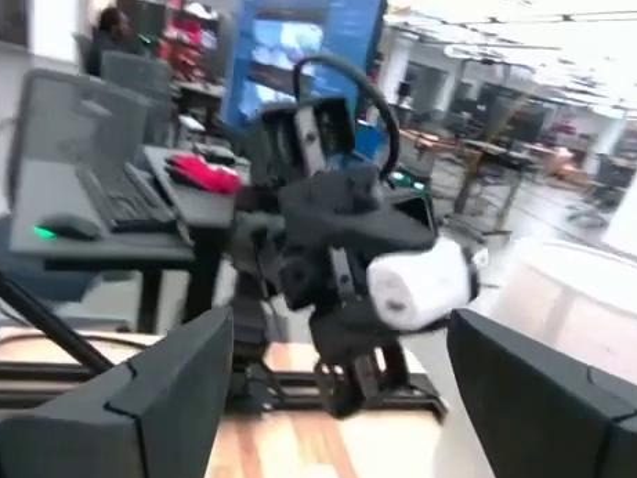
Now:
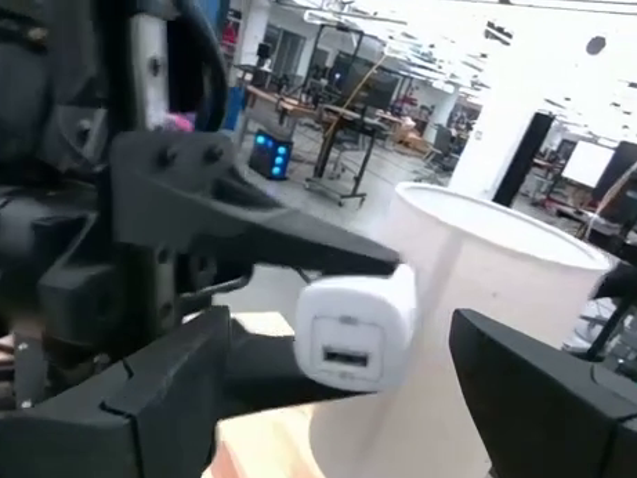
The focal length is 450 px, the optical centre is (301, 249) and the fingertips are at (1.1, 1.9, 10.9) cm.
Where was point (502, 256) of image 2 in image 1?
[612, 313]
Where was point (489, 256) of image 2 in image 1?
[602, 312]
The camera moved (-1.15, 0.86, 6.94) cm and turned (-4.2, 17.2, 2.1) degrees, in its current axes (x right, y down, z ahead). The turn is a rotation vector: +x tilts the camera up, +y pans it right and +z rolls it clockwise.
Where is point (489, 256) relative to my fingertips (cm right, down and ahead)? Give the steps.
Same point in image 1: (602, 312)
Lens distortion: small
With the camera's turn undone = (602, 312) rotated by (4.2, -17.2, -2.1) degrees = (435, 265)
Shift in x = 435 - 489 = -54 px
Pixels from centre = 435 - 301 = 134 px
Depth = (focal length * move right - pixels from centre * move ahead) / shift = (450 * (-1.15) - 134 * 6.94) / (-54) = (-517.5 - 929.96) / (-54) = -1447.46 / (-54) = 26.8 cm
Right of the camera ≈ 11.4 cm
Down from the camera ≈ 0.4 cm
From the fingertips = (right, down, depth) - fingertips = (11.4, 0.4, 26.8) - (1.1, 1.9, 10.9) = (10.3, -1.5, 15.9) cm
Between the fingers? no
